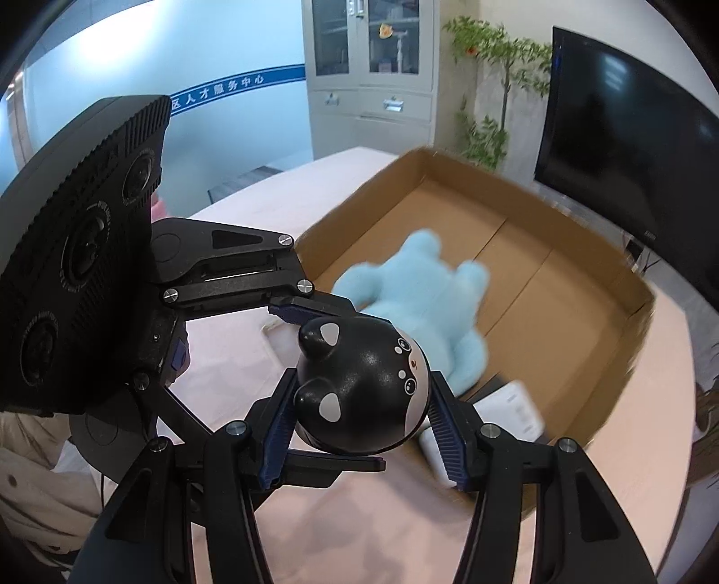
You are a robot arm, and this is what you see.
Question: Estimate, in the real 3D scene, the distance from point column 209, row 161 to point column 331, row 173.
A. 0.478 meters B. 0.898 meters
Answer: B

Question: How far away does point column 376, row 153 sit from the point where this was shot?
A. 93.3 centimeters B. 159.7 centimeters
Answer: A

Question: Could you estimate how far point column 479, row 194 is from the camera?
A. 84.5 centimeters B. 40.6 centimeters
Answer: B

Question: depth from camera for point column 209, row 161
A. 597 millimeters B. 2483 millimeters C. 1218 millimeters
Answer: C

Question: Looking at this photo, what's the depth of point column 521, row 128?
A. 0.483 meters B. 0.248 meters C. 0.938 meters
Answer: C

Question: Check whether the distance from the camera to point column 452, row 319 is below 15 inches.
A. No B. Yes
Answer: B

